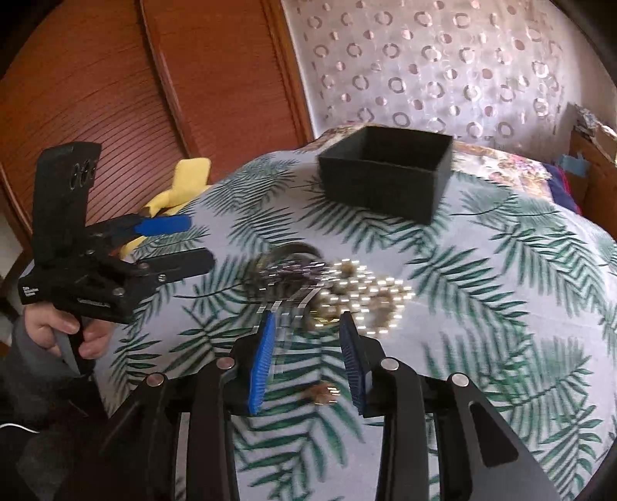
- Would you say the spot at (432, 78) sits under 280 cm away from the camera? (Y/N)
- Y
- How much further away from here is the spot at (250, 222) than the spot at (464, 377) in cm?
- Roughly 21.1 cm.
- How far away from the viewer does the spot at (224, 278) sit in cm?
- Its depth is about 21.8 cm.
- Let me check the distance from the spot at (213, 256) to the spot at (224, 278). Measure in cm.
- The distance is about 7.0 cm.
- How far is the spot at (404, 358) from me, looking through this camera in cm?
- Maybe 12.9 cm.
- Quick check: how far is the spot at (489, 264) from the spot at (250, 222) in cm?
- Looks like 25.5 cm.
